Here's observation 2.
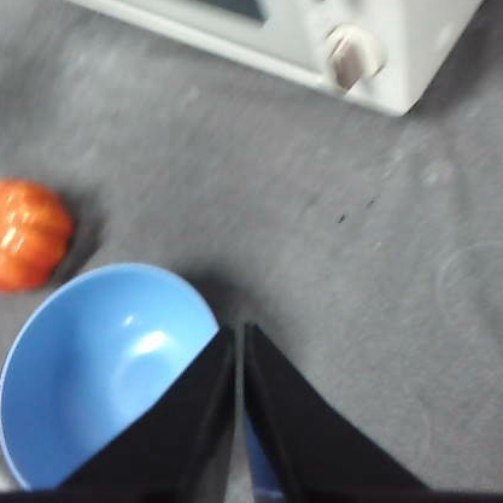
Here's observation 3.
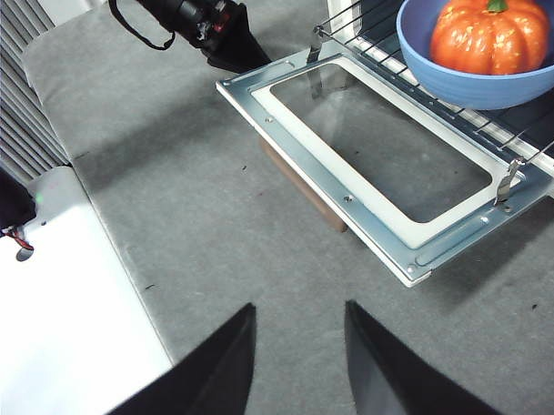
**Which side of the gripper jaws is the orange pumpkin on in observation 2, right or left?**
Left.

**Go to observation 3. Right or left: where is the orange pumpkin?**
Right.

